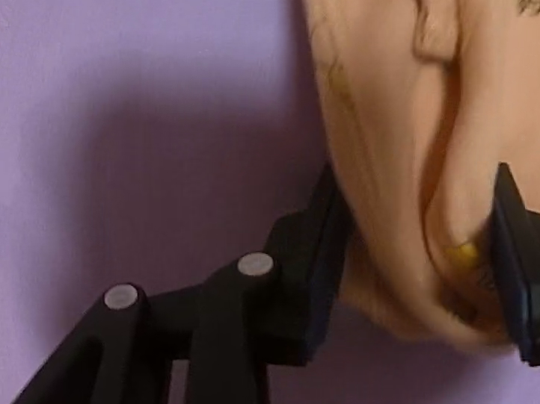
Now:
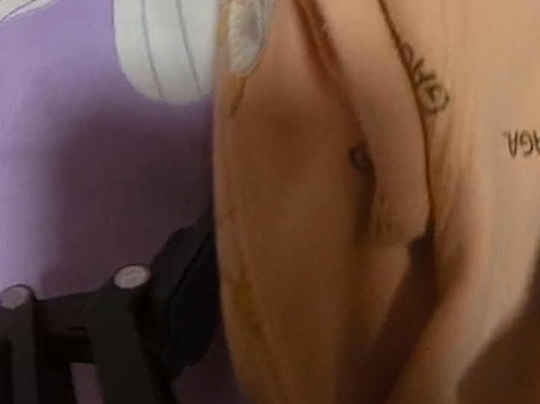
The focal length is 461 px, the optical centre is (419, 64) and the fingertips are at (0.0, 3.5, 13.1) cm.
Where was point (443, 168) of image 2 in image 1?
[467, 4]
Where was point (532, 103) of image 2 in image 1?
out of view
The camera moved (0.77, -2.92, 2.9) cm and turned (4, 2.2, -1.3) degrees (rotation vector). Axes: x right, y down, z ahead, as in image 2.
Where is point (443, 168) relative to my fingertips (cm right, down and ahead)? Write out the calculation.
Match in image 1: (467, 4)
Lens distortion: small
Corrected for the turn = (467, 4) rotated by (-4, -2.2, 1.3) degrees = (450, 38)
Shift in y = 38 - 168 = -130 px
Pixels from centre = 38 - 64 = -26 px
Depth = (focal length × move down - pixels from centre × move ahead) / shift = (461 × (-2.92) - (-26) × 2.9) / (-130) = (-1346.12 - (-75.4)) / (-130) = -1270.72 / (-130) = 9.8 cm
Right of the camera = (x - centre x) × depth / focal length = (443 - 419) × 9.8 / 461 = 0.5 cm
Down from the camera = (y - centre y) × depth / focal length = (168 - 64) × 9.8 / 461 = 2.2 cm
From the fingertips = (right, down, depth) - fingertips = (0.5, 2.2, 9.8) - (0.0, 3.5, 13.1) = (0.5, -1.3, -3.3) cm
Between the fingers? no
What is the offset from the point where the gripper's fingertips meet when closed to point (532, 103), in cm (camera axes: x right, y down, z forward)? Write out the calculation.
Match in image 1: out of view, so can't triangulate
Depth ≈ 11.2 cm
Right of the camera = (x - centre x) × depth / focal length = (532 - 419) × 11.2 / 461 = 2.7 cm
Down from the camera = (y - centre y) × depth / focal length = (103 - 64) × 11.2 / 461 = 0.9 cm
From the fingertips = (right, down, depth) - fingertips = (2.7, 0.9, 11.2) - (0.0, 3.5, 13.1) = (2.7, -2.6, -1.9) cm
Between the fingers? no
